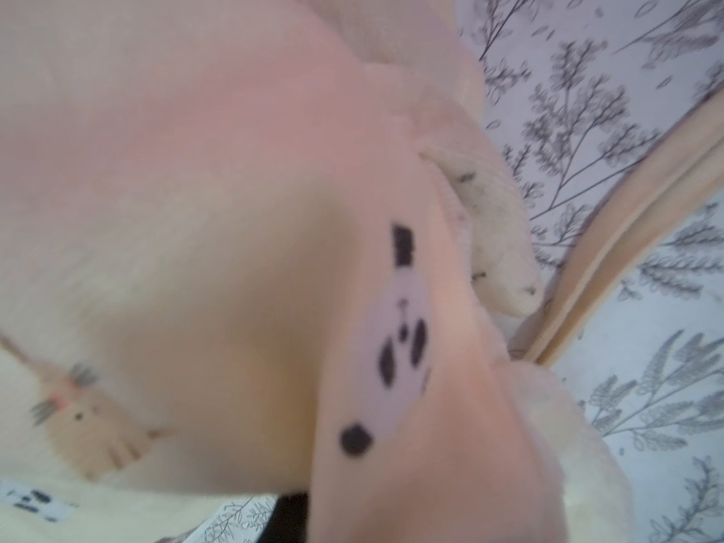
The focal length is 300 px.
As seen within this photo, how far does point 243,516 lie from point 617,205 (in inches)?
10.17

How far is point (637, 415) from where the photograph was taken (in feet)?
0.468

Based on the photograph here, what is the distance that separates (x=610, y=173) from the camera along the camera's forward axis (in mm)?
136

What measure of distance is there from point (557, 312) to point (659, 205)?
5.2 cm

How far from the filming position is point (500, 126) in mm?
143

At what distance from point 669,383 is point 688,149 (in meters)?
0.086

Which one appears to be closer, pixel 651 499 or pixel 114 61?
pixel 114 61

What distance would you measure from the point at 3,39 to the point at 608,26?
0.618ft

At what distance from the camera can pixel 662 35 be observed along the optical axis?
0.129 m

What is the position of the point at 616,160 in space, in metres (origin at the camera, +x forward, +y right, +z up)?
(0.135, 0.102, 0.042)

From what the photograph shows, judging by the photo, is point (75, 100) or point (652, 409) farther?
point (652, 409)

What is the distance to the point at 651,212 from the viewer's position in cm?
13.3

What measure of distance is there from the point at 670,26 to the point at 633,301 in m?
0.099

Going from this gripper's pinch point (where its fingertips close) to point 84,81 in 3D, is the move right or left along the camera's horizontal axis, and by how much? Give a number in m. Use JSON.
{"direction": "left", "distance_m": 0.036}

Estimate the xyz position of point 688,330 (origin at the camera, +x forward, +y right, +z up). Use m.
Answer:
(0.136, 0.128, -0.022)

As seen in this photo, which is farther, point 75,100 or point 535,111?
point 535,111

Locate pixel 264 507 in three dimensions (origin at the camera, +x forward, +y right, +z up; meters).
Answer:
(0.061, -0.020, -0.045)

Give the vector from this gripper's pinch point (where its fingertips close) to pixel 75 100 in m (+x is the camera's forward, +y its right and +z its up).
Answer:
(-0.050, -0.037, 0.076)

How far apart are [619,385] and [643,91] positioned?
112mm

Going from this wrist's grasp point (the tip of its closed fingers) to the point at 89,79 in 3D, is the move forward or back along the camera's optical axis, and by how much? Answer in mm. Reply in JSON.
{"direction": "back", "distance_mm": 50}

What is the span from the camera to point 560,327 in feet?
0.471

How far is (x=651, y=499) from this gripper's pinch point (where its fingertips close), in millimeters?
147

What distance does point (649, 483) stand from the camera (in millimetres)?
144

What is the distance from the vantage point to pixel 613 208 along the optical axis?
13.6 cm

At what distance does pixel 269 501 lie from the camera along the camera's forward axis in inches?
2.46
